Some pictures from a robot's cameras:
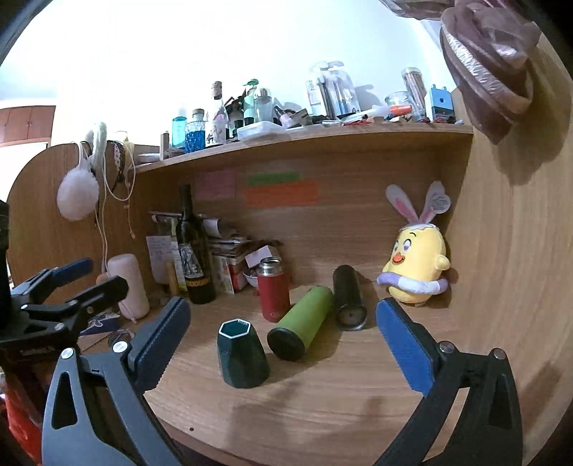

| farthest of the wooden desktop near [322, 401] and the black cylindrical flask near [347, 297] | the black cylindrical flask |
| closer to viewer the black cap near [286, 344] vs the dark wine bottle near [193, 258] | the black cap |
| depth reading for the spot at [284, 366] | 12.2 inches |
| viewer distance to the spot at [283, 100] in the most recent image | 21.4 inches |
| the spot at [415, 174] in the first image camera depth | 18.6 inches |
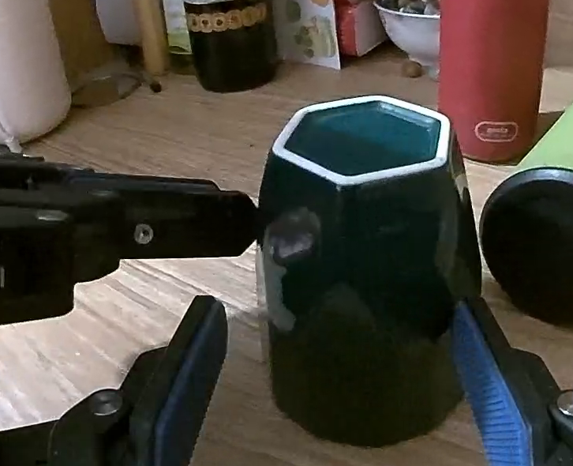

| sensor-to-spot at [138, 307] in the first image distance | 17.0 inches |
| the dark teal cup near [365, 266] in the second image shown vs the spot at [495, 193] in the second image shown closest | the dark teal cup near [365, 266] in the second image shown |
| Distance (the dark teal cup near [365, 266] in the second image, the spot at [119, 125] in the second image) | 12.0 inches |
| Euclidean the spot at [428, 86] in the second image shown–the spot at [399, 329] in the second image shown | 11.3 inches |
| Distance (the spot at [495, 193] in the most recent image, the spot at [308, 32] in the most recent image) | 11.4 inches |
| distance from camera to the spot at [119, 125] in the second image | 14.1 inches |
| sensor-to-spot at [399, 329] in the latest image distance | 4.5 inches |
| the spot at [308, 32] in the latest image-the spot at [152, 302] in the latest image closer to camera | the spot at [152, 302] in the latest image |
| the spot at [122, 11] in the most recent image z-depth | 17.2 inches |
